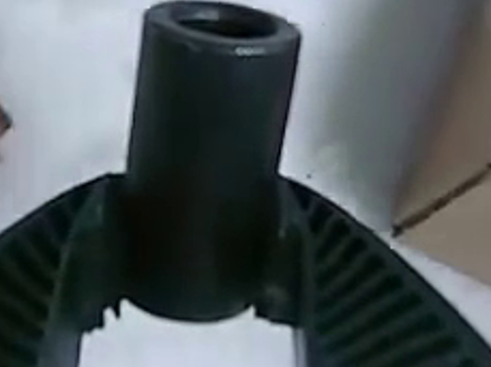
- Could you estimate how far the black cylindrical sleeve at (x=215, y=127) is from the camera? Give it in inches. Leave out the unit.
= 4.4
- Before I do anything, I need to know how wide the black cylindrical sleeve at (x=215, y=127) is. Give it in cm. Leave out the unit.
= 1.8
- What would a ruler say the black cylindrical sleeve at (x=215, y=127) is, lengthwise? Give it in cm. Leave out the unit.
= 4.0
